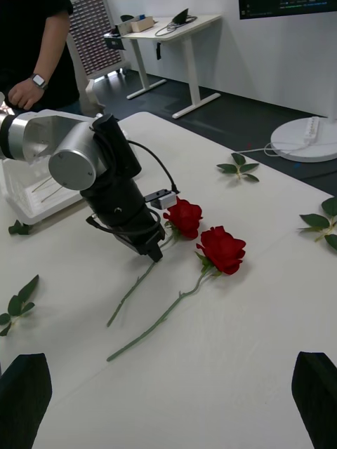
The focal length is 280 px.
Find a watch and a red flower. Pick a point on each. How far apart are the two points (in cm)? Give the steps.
Watch: at (38, 80), depth ≈ 115.2 cm
Red flower: at (226, 253), depth ≈ 48.8 cm
Offset in the image plane ≈ 92.4 cm
Depth offset = 115.2 - 48.8 = 66.4 cm
Distance = √(offset in the image plane² + depth offset²) = √(92.4² + 66.4²) = 113.8 cm
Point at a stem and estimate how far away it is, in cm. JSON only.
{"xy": [182, 297], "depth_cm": 50.0}
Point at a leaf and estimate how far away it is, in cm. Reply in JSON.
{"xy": [315, 220], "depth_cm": 54.4}
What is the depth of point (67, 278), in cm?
60.2
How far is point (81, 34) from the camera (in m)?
3.755
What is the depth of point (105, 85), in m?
4.192
